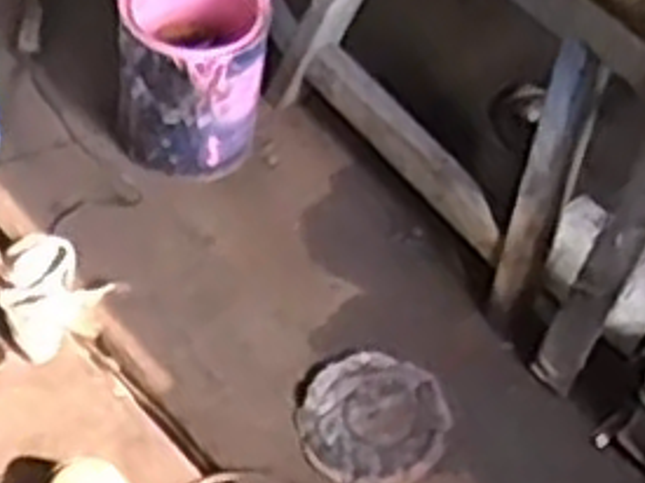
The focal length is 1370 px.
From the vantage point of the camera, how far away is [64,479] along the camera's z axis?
1.251m

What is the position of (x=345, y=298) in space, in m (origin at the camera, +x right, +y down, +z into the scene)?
(0.024, 0.060, 1.438)

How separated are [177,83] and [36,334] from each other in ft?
0.968

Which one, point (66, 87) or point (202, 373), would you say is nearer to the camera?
point (202, 373)

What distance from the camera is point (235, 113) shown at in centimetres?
144.7

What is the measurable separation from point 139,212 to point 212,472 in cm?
32.0

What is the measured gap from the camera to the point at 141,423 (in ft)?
4.382

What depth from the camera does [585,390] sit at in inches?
55.48

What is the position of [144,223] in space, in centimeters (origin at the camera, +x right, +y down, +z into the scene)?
(-19.3, -1.9, 148.1)

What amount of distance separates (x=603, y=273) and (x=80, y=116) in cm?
60.9

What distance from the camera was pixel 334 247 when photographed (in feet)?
4.818

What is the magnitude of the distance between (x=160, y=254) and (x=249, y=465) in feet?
0.873

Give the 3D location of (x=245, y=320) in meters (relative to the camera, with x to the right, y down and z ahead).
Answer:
(-0.080, 0.081, 1.417)

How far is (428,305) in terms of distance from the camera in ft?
4.784

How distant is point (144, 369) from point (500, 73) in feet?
1.832

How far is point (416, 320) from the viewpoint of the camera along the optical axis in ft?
4.756

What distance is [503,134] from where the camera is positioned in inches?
55.79

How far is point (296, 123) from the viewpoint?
157.0 centimetres

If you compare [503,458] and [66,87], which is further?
[66,87]

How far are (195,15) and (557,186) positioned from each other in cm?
42.8
